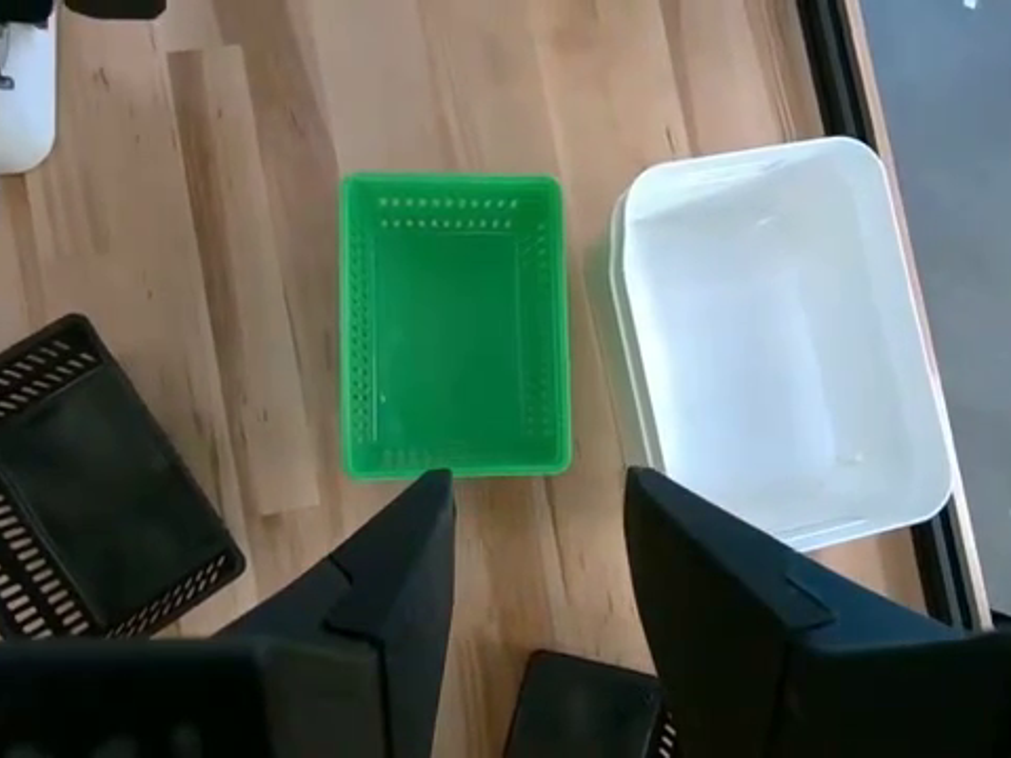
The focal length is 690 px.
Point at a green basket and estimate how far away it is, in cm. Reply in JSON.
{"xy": [456, 321], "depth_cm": 40.8}
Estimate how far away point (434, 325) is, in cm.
40.7
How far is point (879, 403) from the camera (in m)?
0.381
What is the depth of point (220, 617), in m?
0.386
